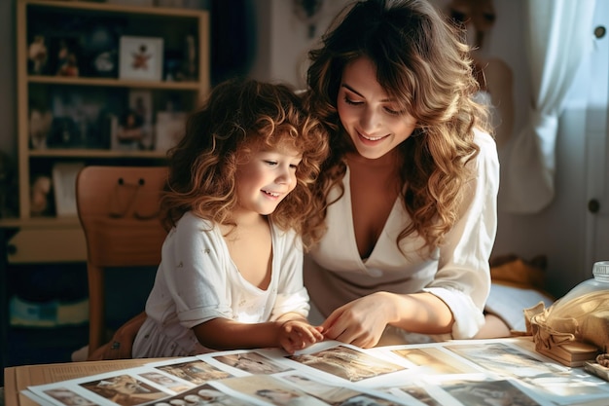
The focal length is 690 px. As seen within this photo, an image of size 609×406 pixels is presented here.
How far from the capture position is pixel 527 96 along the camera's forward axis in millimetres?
3059

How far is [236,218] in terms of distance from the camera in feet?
4.75

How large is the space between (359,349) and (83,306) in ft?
7.90

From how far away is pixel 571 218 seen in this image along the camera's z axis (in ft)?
8.89

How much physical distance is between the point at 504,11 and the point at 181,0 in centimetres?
162

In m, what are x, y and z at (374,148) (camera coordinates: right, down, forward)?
(0.15, -0.11, 1.45)

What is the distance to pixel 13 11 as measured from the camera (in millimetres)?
3510

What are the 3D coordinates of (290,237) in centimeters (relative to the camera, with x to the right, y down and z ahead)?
(-3, 8, 154)

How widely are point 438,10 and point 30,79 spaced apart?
2355 millimetres

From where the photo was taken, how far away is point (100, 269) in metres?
1.79

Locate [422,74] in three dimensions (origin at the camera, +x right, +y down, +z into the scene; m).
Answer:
(0.23, -0.25, 1.37)

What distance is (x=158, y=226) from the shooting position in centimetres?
187

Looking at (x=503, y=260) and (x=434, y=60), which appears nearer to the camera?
(x=434, y=60)

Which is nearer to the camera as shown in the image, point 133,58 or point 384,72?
point 384,72

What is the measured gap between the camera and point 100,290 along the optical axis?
5.84ft

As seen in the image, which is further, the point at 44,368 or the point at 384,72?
the point at 384,72

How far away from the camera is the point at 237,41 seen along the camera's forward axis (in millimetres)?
3723

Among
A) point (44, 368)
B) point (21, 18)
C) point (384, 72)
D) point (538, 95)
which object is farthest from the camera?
point (21, 18)

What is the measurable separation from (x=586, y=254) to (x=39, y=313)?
2411mm

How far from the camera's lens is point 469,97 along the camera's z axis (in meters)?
1.57

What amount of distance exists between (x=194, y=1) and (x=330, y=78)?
8.32 ft

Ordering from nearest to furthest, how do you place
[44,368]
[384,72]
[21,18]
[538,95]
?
[44,368] → [384,72] → [538,95] → [21,18]

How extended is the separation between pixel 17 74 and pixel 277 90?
247 centimetres
